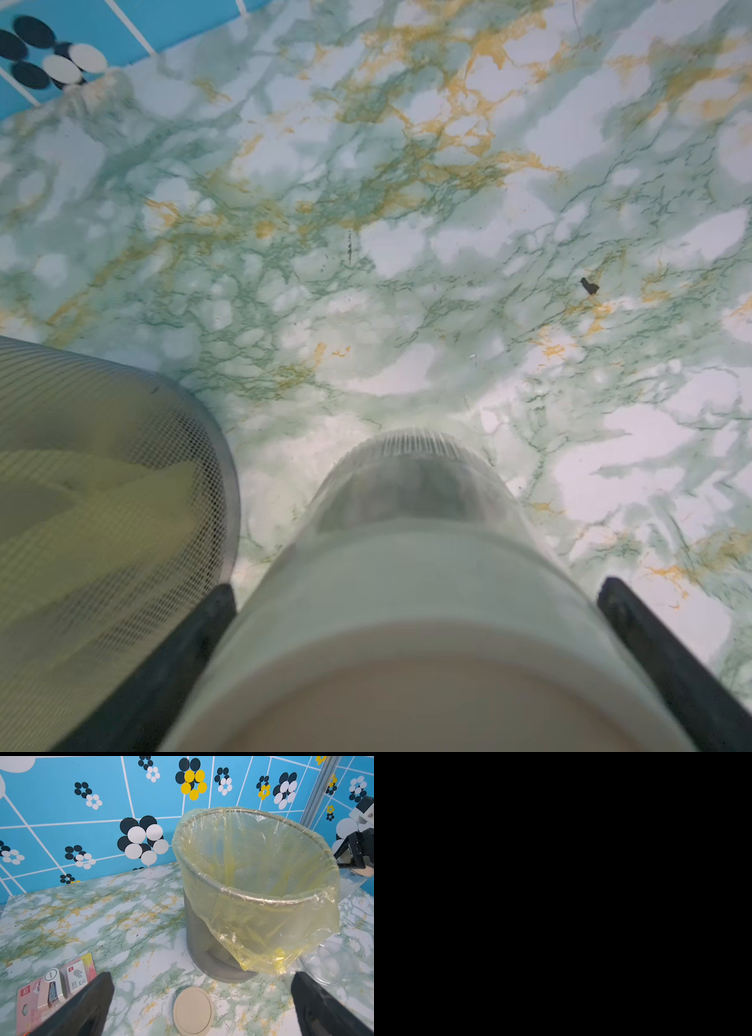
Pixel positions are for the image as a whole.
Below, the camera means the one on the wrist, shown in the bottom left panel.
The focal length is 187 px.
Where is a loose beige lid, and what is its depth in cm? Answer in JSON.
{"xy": [193, 1012], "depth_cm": 36.3}
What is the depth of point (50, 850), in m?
0.53
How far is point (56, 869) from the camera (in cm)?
56.3
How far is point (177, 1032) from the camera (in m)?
0.35
